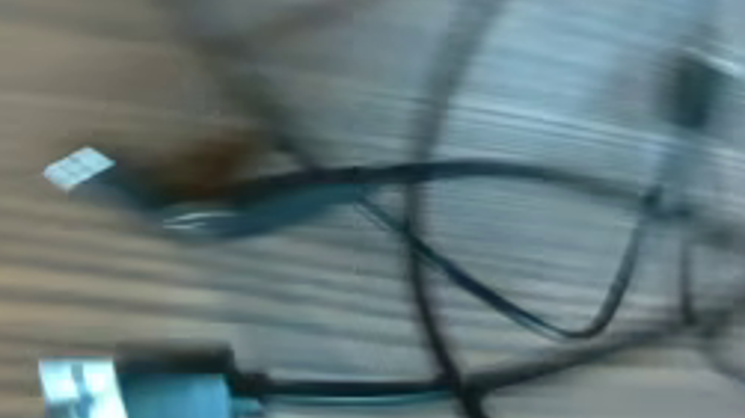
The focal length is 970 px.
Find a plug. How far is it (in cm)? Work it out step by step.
Position in the image: (170, 395)
Opposite edges: (49, 409), (253, 385)
Size in pixels = sqrt((253 - 49)**2 + (409 - 385)**2) = 205 px
True size ~ 5.0 cm
Depth = focal length * true size / size in pixels = 970 * 5.0 / 205 = 23.7 cm
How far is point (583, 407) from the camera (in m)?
0.295
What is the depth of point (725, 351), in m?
0.318
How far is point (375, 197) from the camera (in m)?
0.240
